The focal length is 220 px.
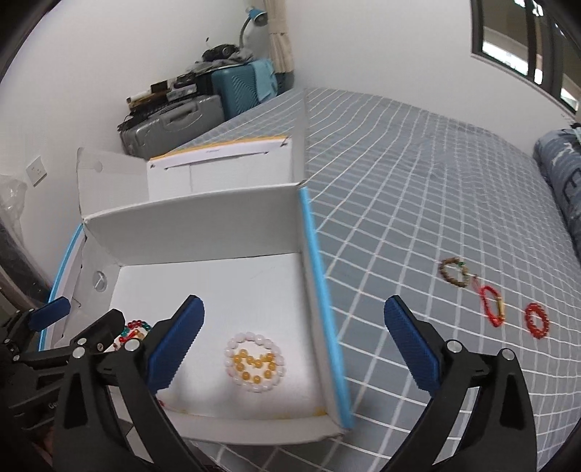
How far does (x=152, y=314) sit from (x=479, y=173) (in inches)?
36.82

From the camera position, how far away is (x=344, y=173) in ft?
1.68

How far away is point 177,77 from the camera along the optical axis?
76.8 cm

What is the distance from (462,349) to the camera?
5.8 cm

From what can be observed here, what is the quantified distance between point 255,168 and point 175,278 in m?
0.27

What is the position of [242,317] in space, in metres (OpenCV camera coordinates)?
(-0.068, 0.101, 0.262)

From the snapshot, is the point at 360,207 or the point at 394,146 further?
the point at 394,146

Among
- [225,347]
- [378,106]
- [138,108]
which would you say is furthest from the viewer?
[378,106]

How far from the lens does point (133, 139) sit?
1.977 ft

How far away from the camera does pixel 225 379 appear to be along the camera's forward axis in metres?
0.21

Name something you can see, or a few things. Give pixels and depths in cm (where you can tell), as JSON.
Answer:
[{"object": "light blue strip", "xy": [327, 309], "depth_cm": 15.0}, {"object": "bed sheet", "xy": [418, 218], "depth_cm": 39.3}, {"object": "brownish bracelet", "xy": [452, 273]}]

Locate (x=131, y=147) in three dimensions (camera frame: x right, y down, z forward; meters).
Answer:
(-0.637, -0.343, 0.640)

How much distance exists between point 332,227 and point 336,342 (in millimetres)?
255

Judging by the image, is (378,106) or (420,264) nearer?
(420,264)

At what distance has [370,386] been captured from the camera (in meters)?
0.20

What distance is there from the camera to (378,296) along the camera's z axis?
276 mm

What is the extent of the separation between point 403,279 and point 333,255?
11.1 centimetres

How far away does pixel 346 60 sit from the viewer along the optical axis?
2.874ft
